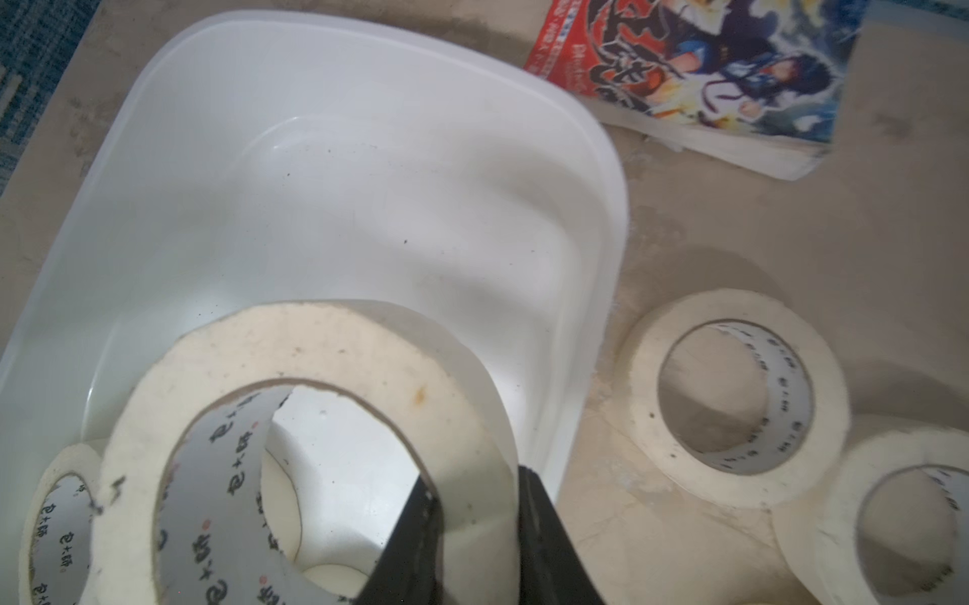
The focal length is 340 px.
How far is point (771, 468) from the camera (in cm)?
18.9
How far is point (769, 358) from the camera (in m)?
0.215
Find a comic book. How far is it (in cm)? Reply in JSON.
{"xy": [721, 76], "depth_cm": 23.6}
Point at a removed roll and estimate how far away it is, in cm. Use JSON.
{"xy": [179, 528], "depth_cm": 9.5}
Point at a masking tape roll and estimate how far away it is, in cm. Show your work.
Position in the image: (755, 475)
Edge pixels: (660, 469), (806, 323)
Size in the image = sqrt((806 - 660)**2 + (469 - 323)**2) = 206 px
Real size ~ 11.4 cm
Distance = focal length * real size / size in the image = 340 * 11.4 / 206 = 18.8 cm
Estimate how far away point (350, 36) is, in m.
0.213
